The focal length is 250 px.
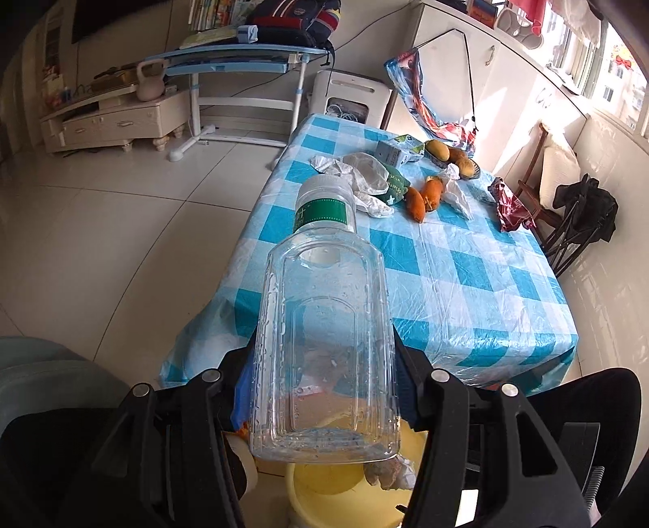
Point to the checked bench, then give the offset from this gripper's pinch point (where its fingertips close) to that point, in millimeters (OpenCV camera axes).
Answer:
(466, 284), offset (165, -11, 123)

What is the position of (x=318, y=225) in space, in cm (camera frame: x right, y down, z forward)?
(-0.2, -2.0, 13.0)

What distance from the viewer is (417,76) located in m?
0.822

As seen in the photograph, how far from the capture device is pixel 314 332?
97 mm

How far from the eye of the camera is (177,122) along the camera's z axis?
110.6 cm

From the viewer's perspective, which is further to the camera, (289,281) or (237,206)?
(237,206)

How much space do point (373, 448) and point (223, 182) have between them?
44.39 inches

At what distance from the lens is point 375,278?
0.111m

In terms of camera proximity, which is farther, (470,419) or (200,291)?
(200,291)

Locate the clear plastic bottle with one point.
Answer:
(324,325)

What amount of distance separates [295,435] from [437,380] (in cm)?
5.3

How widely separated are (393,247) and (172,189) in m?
1.033

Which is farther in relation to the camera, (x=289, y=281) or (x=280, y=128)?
(x=280, y=128)

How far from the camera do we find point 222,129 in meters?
1.332

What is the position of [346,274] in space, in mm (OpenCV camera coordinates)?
(10, 5, 111)

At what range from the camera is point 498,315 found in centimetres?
23.0

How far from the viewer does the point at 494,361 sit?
8.48 inches

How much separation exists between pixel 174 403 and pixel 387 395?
0.077m

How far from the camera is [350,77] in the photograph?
36.04 inches
